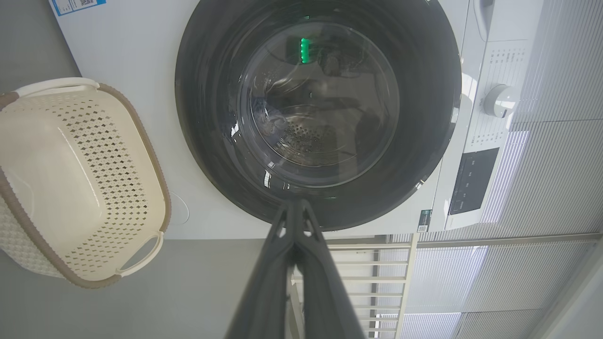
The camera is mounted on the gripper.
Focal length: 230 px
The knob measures 5.2 centimetres across.
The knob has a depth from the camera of 36.7 centimetres.
